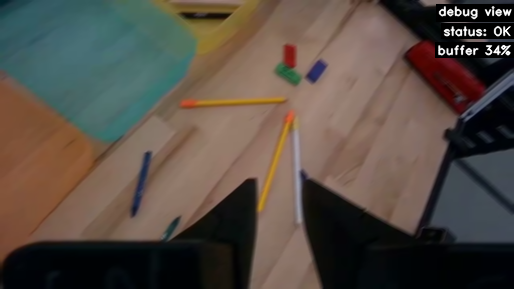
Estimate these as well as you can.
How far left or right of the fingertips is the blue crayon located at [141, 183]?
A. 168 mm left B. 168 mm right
A
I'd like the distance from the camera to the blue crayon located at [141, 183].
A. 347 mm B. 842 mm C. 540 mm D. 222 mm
A
